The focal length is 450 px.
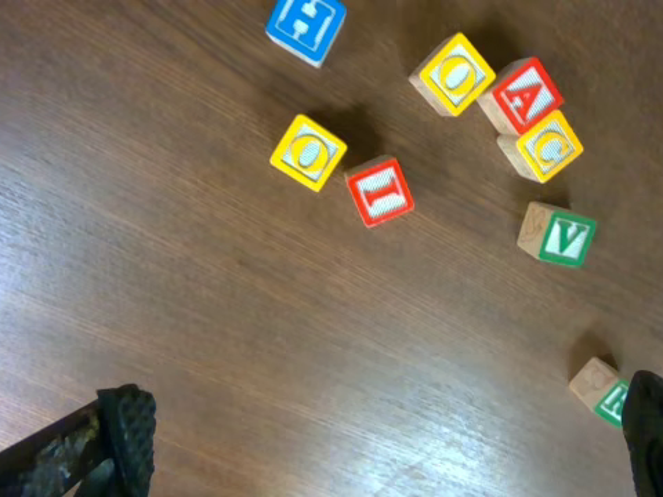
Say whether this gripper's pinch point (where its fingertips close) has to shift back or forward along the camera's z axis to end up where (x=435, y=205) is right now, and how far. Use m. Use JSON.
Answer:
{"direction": "forward", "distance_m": 0.182}

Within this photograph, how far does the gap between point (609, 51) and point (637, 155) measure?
0.221 ft

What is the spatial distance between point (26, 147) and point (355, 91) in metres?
0.19

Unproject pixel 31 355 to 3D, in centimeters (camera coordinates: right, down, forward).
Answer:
(-18.9, 6.8, 30.1)

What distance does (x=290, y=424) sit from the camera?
320mm

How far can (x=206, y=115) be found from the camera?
0.856 ft

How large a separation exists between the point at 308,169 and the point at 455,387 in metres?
0.19

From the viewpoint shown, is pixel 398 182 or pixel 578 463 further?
pixel 578 463

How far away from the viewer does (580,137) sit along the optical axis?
10.44 inches

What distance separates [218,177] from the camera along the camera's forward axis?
271mm

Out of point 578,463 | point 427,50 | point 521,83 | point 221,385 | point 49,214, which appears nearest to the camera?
point 521,83

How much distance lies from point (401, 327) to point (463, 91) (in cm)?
15.5

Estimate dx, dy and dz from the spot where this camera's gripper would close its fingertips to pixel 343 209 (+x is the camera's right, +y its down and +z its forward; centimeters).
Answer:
(-0.1, -5.8, 18.2)

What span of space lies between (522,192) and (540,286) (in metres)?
0.07

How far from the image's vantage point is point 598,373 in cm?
30.8

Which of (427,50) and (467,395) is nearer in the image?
(427,50)

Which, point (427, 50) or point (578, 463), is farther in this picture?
point (578, 463)

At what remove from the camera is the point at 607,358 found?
310 millimetres

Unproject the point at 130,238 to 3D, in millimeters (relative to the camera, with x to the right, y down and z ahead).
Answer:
(-119, -6, 281)

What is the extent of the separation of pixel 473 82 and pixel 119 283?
0.782 ft

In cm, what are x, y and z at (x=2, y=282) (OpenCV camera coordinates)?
(-19.6, 2.0, 28.7)

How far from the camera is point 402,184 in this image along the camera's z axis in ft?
0.80

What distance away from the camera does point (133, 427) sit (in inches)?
3.40

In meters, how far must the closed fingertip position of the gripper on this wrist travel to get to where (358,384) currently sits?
0.23

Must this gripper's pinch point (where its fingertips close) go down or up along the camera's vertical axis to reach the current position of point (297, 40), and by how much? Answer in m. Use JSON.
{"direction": "up", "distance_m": 0.136}

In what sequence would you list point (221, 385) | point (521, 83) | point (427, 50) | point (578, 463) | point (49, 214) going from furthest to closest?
1. point (578, 463)
2. point (221, 385)
3. point (49, 214)
4. point (427, 50)
5. point (521, 83)

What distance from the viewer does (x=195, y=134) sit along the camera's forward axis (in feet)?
0.86
